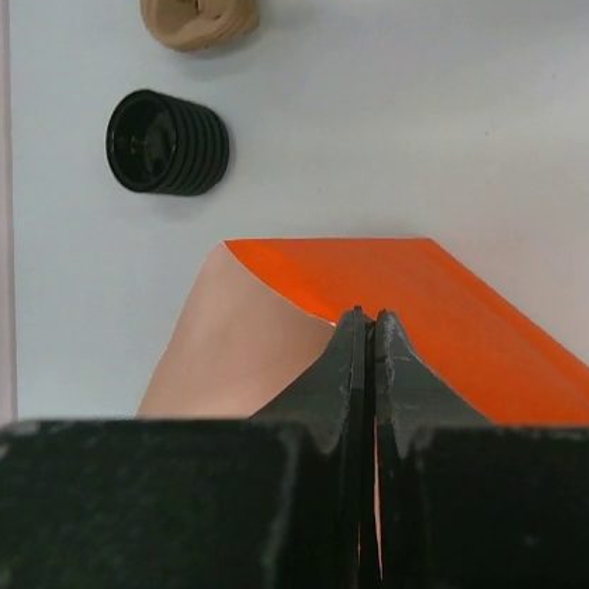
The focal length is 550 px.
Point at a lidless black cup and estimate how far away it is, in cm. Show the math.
Position in the image: (167, 142)
Edge pixels: (106, 138), (228, 147)
Span in the image = sqrt((228 - 106)^2 + (147 - 138)^2) = 122 px
Physical span ≈ 10.7 cm
Depth = focal length * physical span / span in the image = 550 * 10.7 / 122 = 48.2 cm
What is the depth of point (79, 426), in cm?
3.5
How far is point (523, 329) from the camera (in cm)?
40.9
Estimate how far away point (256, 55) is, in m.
0.515
